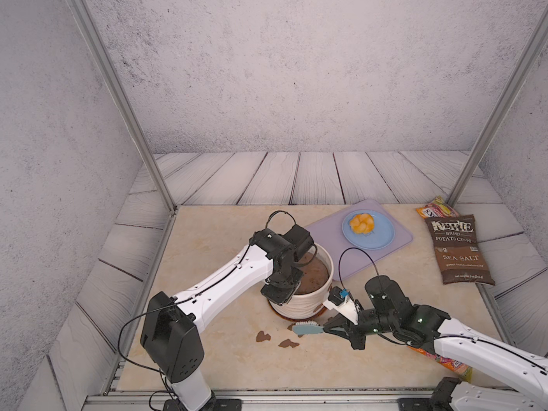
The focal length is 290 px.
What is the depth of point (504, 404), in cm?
53.2
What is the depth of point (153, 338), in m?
0.47
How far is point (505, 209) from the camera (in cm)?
94.9
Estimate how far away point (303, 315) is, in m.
0.87
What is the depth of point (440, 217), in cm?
115.8
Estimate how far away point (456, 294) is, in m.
0.98
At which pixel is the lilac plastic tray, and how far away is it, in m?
(400, 236), 1.119 m
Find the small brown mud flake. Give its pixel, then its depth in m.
(287, 342), 0.871 m
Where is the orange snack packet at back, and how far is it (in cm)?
(437, 208), 118.0 cm
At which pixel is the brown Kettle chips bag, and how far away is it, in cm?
(453, 237), 107.3 cm
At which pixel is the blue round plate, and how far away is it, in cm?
(382, 235), 112.6 cm
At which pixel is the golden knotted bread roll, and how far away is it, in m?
(362, 223), 1.123 m
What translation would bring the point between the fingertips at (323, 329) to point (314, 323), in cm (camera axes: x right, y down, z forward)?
-2.0, -0.7, 2.6
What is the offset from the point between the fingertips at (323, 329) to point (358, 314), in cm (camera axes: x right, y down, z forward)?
7.6, -5.6, -6.2
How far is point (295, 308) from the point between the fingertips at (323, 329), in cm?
12.7
